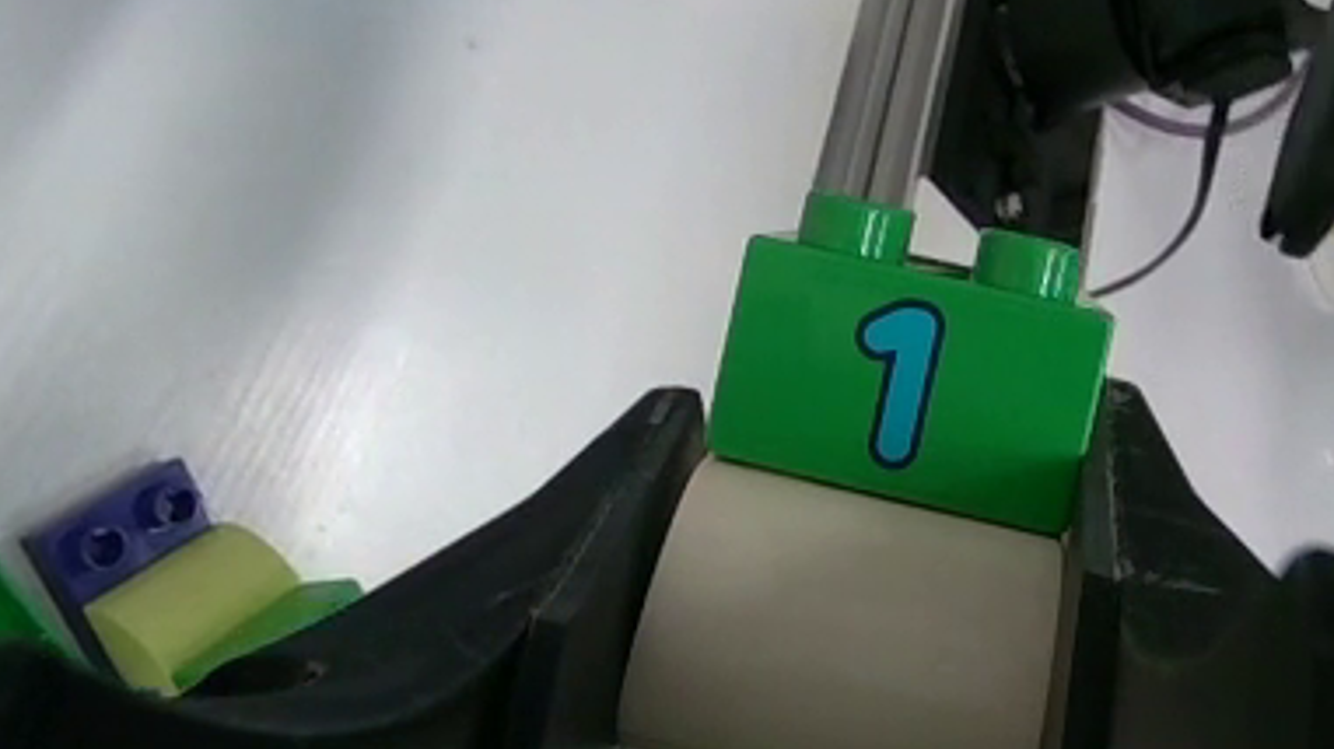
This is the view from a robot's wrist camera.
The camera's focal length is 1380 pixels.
how long is the green brick at (x=905, y=379)
Give it in centimeters. Answer: 3.1 cm end to end.
Wider than 5 cm? I mean the green brick at (x=905, y=379). Answer: no
Determine the distance from the small blue brick at (x=148, y=512) to the green brick at (x=905, y=379). Give it in centimeters. Answer: I get 21.6 cm.
Now determine: the green brick at (x=905, y=379) or the small blue brick at (x=148, y=512), which is farther from the camera? Answer: Looks like the small blue brick.
